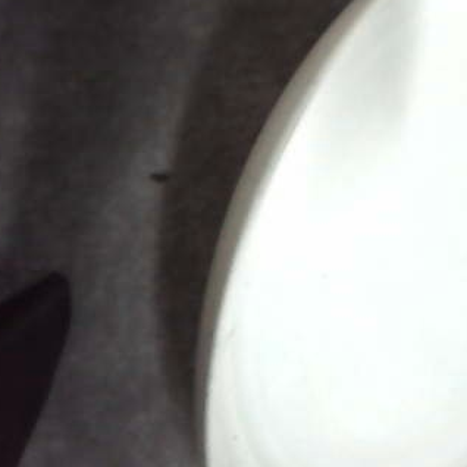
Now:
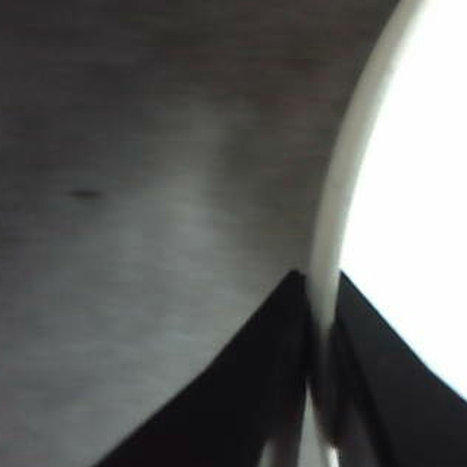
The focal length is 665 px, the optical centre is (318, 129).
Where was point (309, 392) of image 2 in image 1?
on the gripper
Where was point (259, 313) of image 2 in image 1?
on the gripper
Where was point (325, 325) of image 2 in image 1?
on the gripper
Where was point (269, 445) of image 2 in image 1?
on the gripper
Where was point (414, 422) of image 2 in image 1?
on the gripper
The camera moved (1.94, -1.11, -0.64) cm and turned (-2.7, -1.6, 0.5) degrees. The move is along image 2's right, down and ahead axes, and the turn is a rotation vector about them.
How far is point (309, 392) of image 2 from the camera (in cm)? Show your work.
Match in image 1: it moves with the camera, so can't triangulate
Depth by eye: about 10.6 cm
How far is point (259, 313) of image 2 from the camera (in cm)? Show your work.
Match in image 1: it moves with the camera, so can't triangulate
Depth by eye: about 10.4 cm
